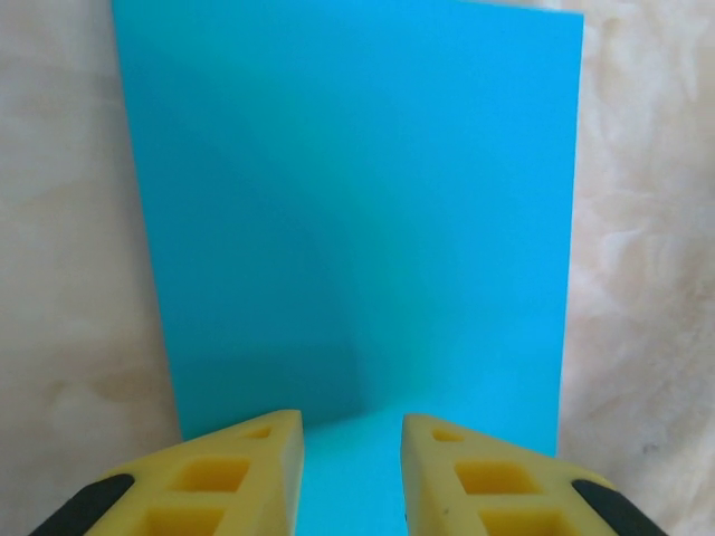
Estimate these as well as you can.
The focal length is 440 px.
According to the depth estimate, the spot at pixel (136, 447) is 8.6 centimetres from the camera.
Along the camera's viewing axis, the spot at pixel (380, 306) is 9.2 centimetres out.
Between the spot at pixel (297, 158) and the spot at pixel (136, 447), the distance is 6.5 centimetres.
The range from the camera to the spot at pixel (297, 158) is 7.9 centimetres.
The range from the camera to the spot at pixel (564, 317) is 12.2 centimetres.
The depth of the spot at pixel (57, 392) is 7.7 centimetres.
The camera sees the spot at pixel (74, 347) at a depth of 7.7 centimetres.
